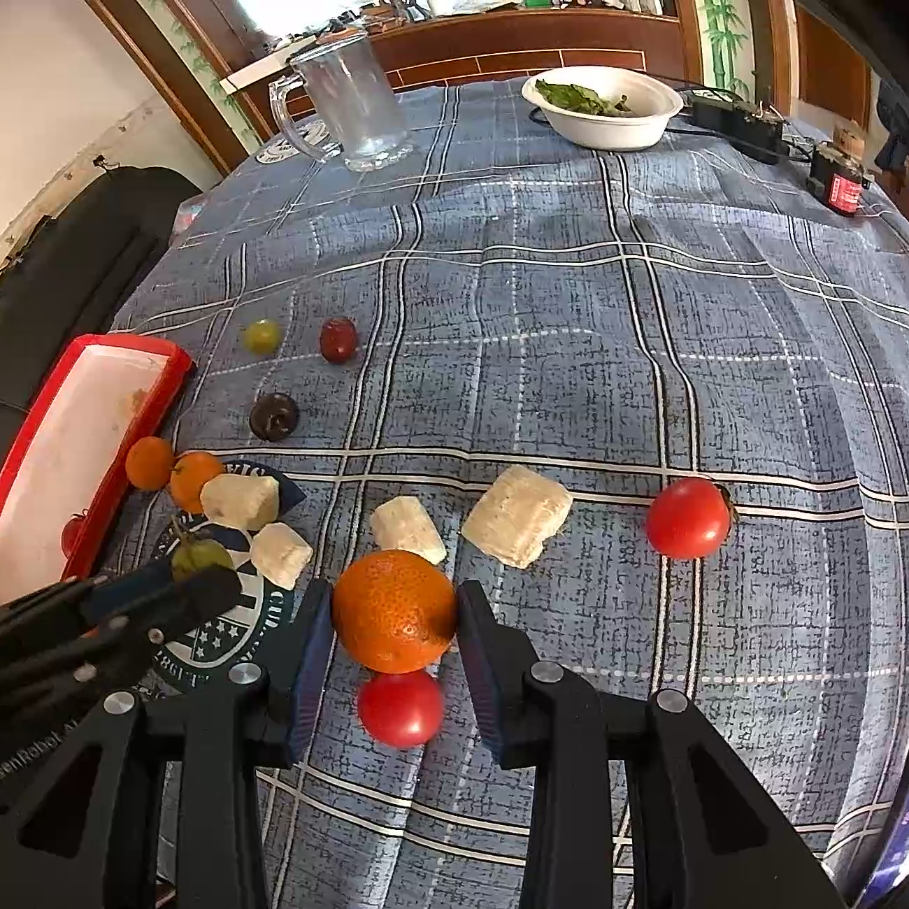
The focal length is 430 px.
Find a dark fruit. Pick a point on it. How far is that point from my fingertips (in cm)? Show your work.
Where the fingertips would meet: pixel (394, 599), depth ≈ 12.9 cm
Dark fruit: pixel (275, 416), depth ≈ 22.5 cm
Forward = object depth − fingertip depth = 22.5 − 12.9 = 9.6 cm
Right of the fingertips ≈ -6.4 cm
Down from the fingertips ≈ -7.1 cm
Distance = √(forward² + right² + down²) = √(9.6² + (-6.4)² + (-7.1)²) = 13.5 cm
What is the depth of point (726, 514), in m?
0.124
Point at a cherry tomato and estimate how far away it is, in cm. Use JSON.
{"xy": [401, 707], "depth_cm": 13.7}
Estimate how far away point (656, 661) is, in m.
0.132
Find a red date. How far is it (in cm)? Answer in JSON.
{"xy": [338, 339], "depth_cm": 23.9}
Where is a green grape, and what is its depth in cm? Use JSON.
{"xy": [261, 335], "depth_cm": 26.3}
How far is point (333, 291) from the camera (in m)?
0.274
